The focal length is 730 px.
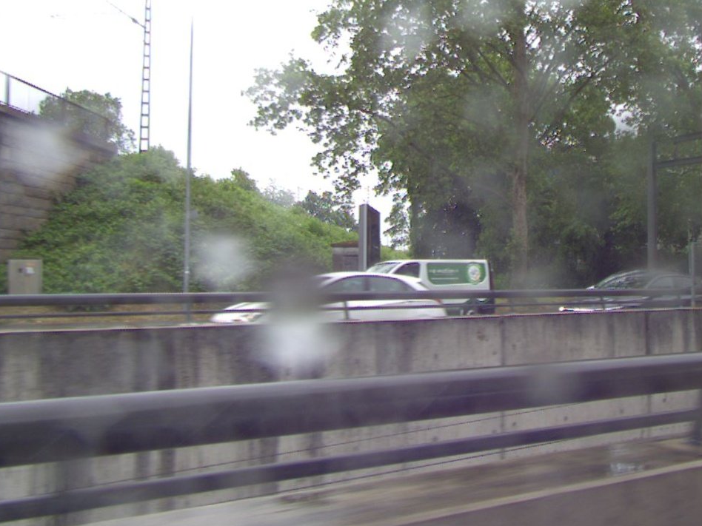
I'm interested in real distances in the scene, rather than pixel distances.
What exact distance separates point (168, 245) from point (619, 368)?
15.9 m

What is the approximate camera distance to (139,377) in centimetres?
940

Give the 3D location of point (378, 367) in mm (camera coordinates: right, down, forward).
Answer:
(424, 1507, 10984)

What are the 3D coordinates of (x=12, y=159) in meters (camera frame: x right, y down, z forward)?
(-10.71, -3.18, 23.69)

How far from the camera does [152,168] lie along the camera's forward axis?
1180 inches

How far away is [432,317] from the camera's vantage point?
11.4m

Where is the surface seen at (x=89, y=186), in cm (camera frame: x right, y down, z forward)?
(-965, -276, 2760)

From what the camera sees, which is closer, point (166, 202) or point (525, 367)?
point (525, 367)

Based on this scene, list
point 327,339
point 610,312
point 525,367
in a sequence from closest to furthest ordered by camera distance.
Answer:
point 327,339, point 525,367, point 610,312

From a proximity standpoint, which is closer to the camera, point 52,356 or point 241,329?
point 52,356

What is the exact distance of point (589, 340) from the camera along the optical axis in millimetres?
13027

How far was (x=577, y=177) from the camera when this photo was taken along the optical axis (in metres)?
54.3

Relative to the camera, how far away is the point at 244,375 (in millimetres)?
9993

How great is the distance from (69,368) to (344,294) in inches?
154

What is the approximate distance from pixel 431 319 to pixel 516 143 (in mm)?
19566

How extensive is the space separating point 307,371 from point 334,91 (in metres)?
15.2

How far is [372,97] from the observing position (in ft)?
95.8

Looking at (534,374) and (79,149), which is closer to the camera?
(534,374)

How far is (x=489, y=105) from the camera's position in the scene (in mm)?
30213

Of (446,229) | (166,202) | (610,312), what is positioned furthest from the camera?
(446,229)

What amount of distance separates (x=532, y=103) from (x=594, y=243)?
24334 mm

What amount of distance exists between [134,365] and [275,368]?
1882 millimetres

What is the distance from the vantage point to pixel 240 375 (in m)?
10.0
